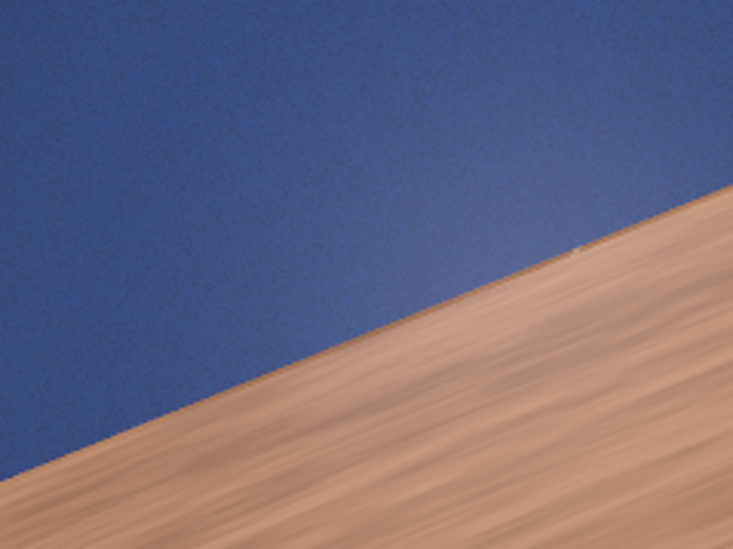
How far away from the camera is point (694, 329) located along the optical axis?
0.214 meters

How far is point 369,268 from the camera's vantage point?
4.051 ft

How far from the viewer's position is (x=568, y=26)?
1.246 metres

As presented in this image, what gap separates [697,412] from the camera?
0.209 metres

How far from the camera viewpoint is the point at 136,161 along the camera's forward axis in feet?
4.482

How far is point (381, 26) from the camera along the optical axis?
132.1cm
